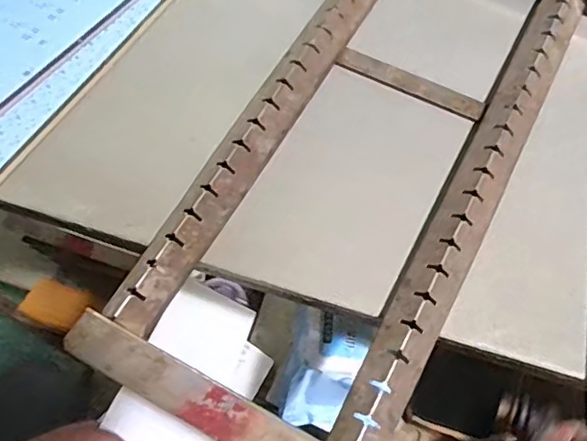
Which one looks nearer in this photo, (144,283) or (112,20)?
(144,283)

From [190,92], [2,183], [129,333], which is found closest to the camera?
[129,333]

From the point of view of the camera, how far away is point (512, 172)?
0.375 m

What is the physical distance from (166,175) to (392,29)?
212mm

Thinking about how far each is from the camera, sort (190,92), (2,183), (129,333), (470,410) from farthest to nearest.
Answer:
(470,410) → (190,92) → (2,183) → (129,333)

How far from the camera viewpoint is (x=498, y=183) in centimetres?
36.1

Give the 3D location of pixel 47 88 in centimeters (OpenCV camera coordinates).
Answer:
(-17.2, -9.4, 42.0)

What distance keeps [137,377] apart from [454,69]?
0.312m

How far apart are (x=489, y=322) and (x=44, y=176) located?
0.987 feet

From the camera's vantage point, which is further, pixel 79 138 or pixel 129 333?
pixel 79 138

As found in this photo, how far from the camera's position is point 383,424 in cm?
30.6

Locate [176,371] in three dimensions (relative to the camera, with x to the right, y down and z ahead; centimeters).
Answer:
(-6.0, 7.9, 31.4)

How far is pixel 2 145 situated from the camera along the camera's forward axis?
400 millimetres

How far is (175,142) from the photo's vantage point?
0.418 meters

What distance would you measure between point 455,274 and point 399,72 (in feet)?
0.539

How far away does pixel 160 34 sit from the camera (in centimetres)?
44.3

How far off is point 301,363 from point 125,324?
0.201m

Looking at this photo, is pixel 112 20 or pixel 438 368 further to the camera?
pixel 438 368

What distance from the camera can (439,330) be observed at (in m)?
0.331

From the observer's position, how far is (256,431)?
0.300m

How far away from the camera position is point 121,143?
0.417 m

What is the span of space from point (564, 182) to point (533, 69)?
84mm

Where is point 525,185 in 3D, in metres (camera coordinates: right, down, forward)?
(0.157, -0.024, 0.372)
